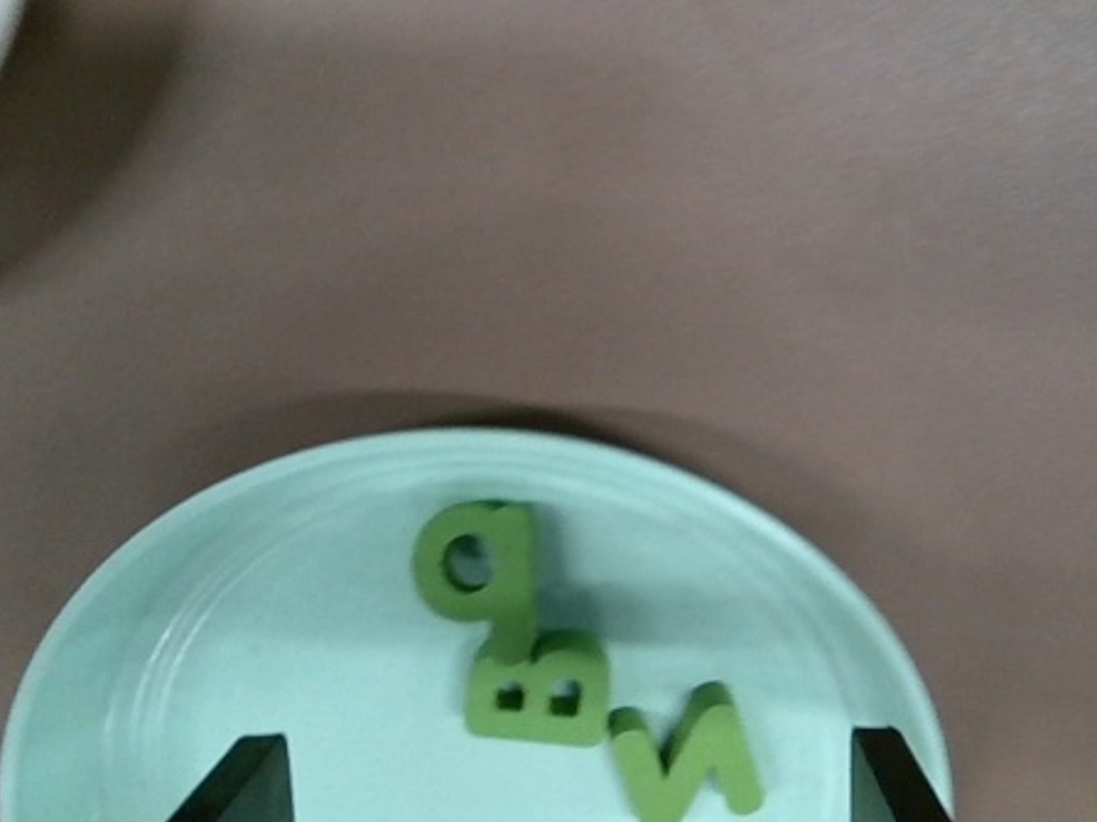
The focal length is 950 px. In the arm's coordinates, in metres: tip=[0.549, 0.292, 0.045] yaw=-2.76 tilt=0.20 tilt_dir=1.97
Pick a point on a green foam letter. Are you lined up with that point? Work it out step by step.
Green foam letter: at (550, 700)
Going straight down, the gripper lands at: (583, 609)
Gap right in the picture ≈ -0.007 m
Gap up in the picture ≈ -0.019 m
Picture right, in the arm's axes = (cos(yaw), sin(yaw)) = (cos(-2.76), sin(-2.76)) = (-0.928, -0.372)
Picture up, in the arm's axes = (-sin(yaw), cos(yaw)) = (0.372, -0.928)
Move = gap right × picture right + gap up × picture up = -0.007 × (-0.928, -0.372) + (-0.019) × (0.372, -0.928) = (-0.001, 0.020) m
Goal = tip + move = (0.549, 0.292) + (-0.001, 0.020) = (0.548, 0.312) m
Length of the move = √((-0.001)² + 0.020²) = 0.02002 m
Lined up (within 0.02 m)? 0.02002 ≥ 0.02, so no
